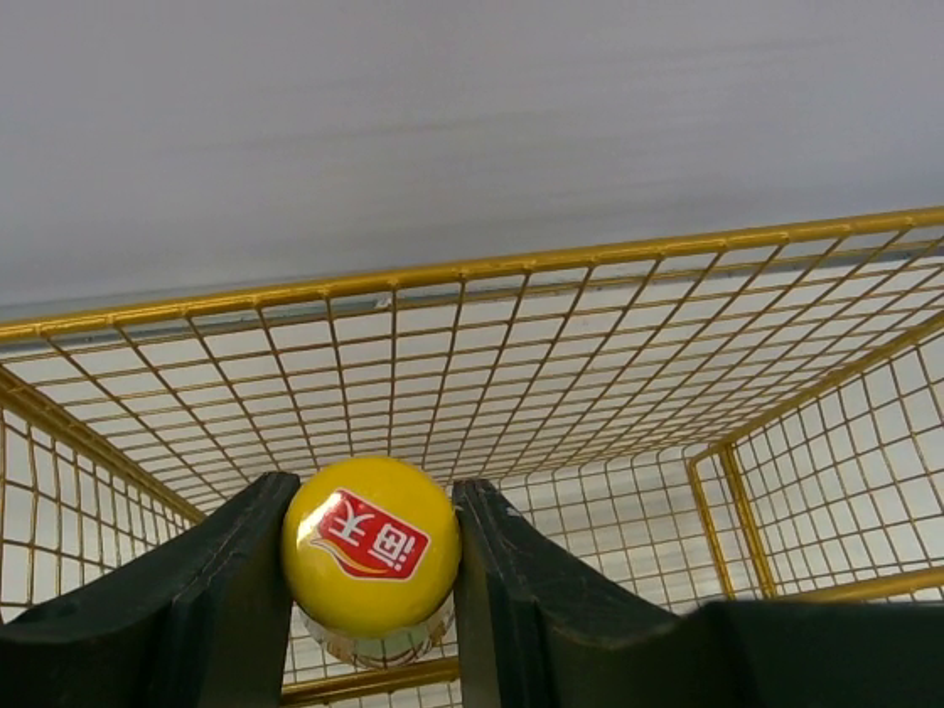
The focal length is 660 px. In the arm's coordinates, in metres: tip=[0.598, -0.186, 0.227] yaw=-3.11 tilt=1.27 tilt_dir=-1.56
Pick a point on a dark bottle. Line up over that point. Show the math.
Dark bottle: pixel (370, 536)
Where the gripper would land: (373, 489)
Offset right in the picture ≈ -0.001 m
Offset up in the picture ≈ -0.017 m
Picture right, in the arm's axes = (cos(yaw), sin(yaw)) = (cos(-3.11), sin(-3.11)) = (-1.000, -0.032)
Picture up, in the arm's axes = (-sin(yaw), cos(yaw)) = (0.032, -1.000)
Move = offset right * picture right + offset up * picture up = -0.001 * (-1.000, -0.032) + (-0.017) * (0.032, -1.000) = (0.000, 0.017) m
Goal = tip + move = (0.598, -0.186) + (0.000, 0.017) = (0.598, -0.169) m
Distance to move = sqrt(0.000^2 + 0.017^2) = 0.017 m
Already lined up (within 0.02 m)? 0.017 < 0.02, so yes
